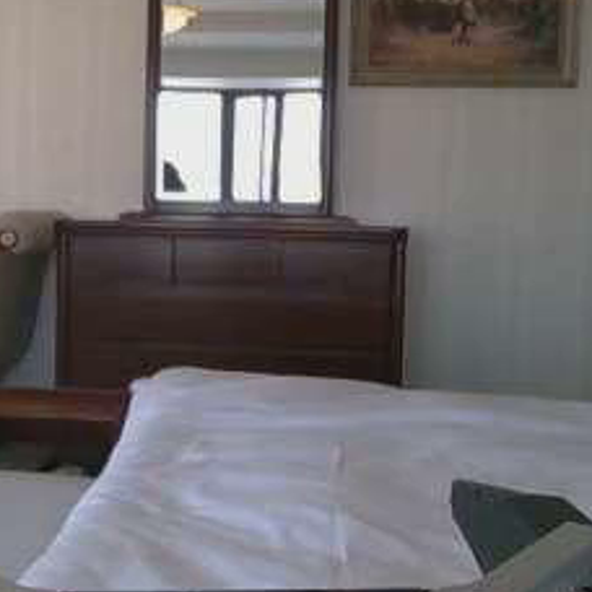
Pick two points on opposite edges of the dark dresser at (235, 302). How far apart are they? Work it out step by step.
True size: about 113.0 cm
Edges: (58, 302), (403, 302)
Size in the image = 403 - 58 = 345 px
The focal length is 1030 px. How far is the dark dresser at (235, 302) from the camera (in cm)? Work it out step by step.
Distance = focal length * true size / size in the image = 1030 * 113.0 / 345 = 337.4 cm
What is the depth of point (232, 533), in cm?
105.8
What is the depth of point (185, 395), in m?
1.702
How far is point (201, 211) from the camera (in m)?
3.782
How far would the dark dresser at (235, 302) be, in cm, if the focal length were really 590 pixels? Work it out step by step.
Distance = focal length * true size / size in the image = 590 * 113.0 / 345 = 193.2 cm
